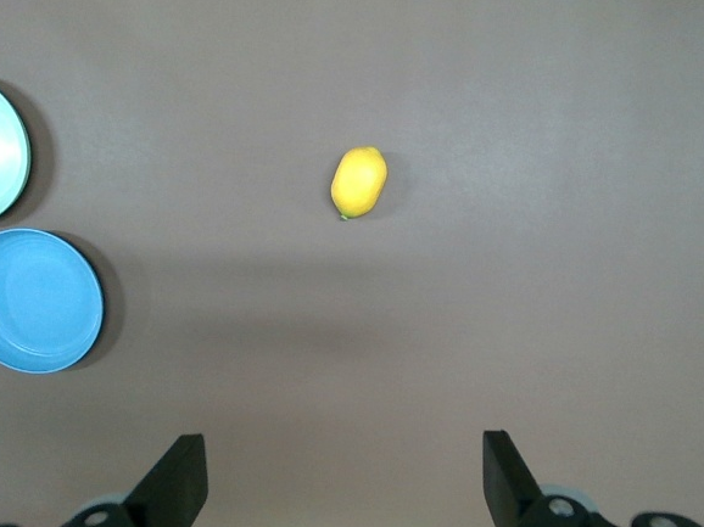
Query: Which image direction, right or left, takes a centred tool away from the blue plate at (42, 289)?
Result: Right
Query: If you counted objects on each side of the photo's vertical midline, which side's count, right or left, would include the blue plate at (42, 289)?
Result: Left
